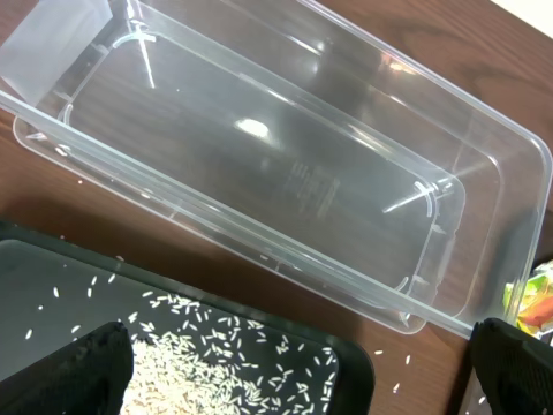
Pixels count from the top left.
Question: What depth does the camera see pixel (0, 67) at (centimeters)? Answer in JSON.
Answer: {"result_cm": 21.1}

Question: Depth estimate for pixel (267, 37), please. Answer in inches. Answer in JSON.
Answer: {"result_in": 12.3}

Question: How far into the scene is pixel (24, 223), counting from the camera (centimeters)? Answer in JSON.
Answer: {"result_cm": 25.8}

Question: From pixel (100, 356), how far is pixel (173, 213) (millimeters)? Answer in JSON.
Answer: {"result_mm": 194}

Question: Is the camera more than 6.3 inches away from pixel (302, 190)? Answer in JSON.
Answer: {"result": true}

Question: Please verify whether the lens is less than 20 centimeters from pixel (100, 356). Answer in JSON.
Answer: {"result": true}

